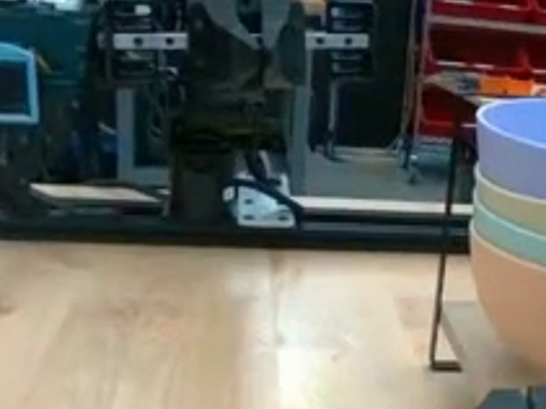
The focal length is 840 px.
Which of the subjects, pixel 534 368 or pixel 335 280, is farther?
pixel 335 280

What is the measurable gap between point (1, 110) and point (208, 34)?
2381 millimetres

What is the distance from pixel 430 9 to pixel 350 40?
4090 millimetres

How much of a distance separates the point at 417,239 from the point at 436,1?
3971 mm

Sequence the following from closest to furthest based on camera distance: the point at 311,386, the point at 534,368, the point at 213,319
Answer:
the point at 534,368
the point at 311,386
the point at 213,319

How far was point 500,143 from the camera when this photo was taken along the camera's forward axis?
14.99 inches

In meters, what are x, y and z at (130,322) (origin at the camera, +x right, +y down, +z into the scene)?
(-0.094, 0.082, 0.600)

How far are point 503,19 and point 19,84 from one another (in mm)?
2682

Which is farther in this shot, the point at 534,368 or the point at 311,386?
the point at 311,386

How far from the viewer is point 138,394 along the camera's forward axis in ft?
1.644

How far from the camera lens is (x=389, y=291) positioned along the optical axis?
677 millimetres

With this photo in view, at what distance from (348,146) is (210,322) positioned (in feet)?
14.520

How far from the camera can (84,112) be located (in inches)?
115.36

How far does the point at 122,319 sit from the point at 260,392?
0.140 m

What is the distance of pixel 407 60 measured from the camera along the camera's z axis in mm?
4788

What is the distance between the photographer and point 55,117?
291.8 centimetres

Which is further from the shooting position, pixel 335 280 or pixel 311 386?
pixel 335 280

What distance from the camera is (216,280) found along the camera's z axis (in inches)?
26.94

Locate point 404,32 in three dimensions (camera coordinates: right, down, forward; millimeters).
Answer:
(760, -967, 4763)

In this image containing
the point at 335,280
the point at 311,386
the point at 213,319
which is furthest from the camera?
the point at 335,280

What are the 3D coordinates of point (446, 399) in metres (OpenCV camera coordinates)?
(0.106, 0.120, 0.497)

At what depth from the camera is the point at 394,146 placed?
16.334 feet

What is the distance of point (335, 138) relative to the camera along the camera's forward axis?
4986 mm
